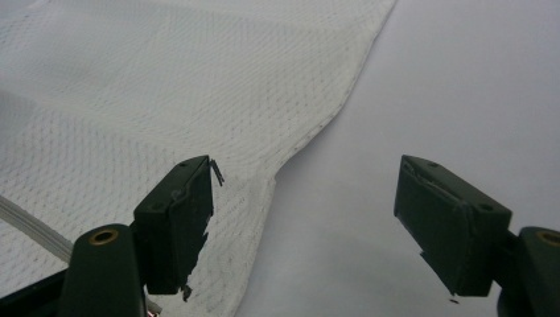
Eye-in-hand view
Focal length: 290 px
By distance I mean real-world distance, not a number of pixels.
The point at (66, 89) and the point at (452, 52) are 31.0 cm apart.
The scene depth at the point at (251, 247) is 14.9 cm.
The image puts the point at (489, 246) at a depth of 6.7 cm.
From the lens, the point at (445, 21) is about 22.4 cm away.
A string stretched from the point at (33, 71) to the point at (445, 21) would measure 36.1 cm.
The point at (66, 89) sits 24.3 cm from the camera.
